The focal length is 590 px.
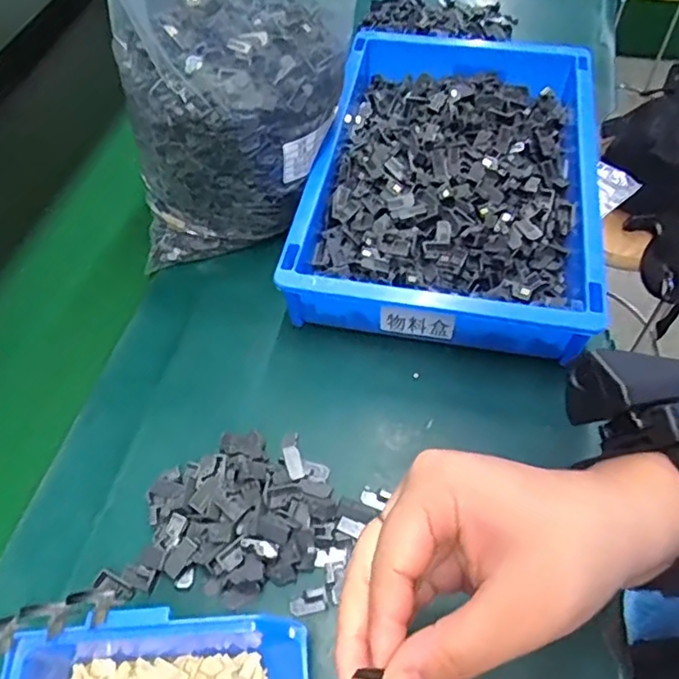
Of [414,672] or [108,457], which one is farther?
[108,457]

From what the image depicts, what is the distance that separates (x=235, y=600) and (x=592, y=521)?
0.694 ft

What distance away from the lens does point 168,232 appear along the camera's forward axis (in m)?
0.473

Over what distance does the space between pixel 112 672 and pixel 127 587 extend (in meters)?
0.044

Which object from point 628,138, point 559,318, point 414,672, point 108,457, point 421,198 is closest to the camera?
point 414,672

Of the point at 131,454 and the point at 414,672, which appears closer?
the point at 414,672

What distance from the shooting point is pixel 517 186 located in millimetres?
453

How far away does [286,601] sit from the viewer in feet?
1.110

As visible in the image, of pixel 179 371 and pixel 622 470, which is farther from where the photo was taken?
pixel 179 371

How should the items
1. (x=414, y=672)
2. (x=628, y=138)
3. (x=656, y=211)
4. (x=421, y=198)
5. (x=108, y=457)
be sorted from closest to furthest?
1. (x=414, y=672)
2. (x=108, y=457)
3. (x=421, y=198)
4. (x=628, y=138)
5. (x=656, y=211)

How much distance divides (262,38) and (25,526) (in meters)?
0.356

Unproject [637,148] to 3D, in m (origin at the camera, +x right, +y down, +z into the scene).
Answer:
(0.393, -0.252, 0.771)

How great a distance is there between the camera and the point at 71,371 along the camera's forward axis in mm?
448

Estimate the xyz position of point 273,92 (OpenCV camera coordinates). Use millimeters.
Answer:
(-43, -163, 385)

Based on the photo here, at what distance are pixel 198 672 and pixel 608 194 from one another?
46.5cm

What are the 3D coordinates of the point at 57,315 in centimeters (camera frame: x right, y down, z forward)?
(-22.4, -1.9, 46.9)

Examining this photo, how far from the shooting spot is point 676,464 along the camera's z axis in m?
0.244

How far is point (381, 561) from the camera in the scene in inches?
8.40

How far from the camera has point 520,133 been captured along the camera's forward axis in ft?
1.616

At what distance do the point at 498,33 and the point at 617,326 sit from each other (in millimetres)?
845

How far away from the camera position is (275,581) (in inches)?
13.44

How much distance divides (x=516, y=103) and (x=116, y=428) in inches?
16.61

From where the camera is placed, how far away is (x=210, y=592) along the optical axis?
0.338 meters
